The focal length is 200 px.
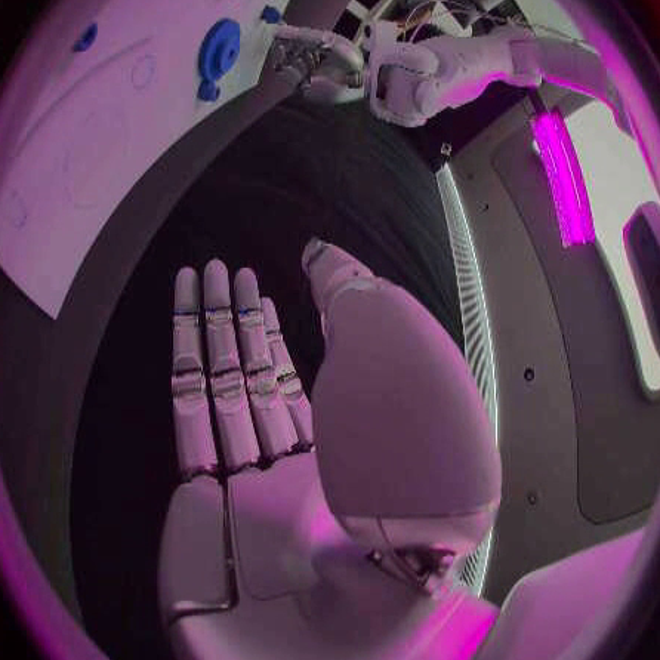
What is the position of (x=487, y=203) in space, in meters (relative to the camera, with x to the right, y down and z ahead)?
(1.604, -1.039, 1.508)

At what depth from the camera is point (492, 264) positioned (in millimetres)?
1407

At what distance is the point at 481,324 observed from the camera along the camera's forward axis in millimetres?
1359

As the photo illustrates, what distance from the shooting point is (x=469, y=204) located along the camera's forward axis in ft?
5.62

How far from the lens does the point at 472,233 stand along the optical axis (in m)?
1.64

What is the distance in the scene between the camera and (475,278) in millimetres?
1508

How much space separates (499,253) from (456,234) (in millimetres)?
465

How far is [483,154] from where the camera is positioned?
1577 mm

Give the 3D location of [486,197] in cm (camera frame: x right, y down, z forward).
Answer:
(162.0, -110.9, 153.0)

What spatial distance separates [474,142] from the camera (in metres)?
1.70

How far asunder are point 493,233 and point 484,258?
0.23 m

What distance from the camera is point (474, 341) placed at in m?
1.31

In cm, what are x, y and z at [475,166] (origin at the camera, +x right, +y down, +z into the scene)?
(170.7, -154.3, 167.5)

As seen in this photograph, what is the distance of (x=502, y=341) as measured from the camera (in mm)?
1218

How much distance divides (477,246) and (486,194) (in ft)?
1.71
